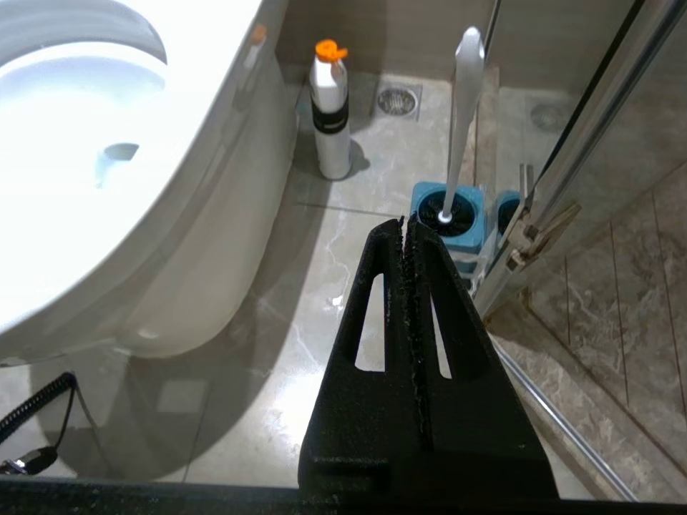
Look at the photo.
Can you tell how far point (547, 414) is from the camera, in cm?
~61.9 cm
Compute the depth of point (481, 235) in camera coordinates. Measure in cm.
~60.9 cm
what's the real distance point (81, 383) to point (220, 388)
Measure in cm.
~23.1 cm
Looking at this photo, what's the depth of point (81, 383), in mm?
~737 mm
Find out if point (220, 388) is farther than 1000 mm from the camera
no
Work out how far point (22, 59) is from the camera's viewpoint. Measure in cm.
~55.4 cm
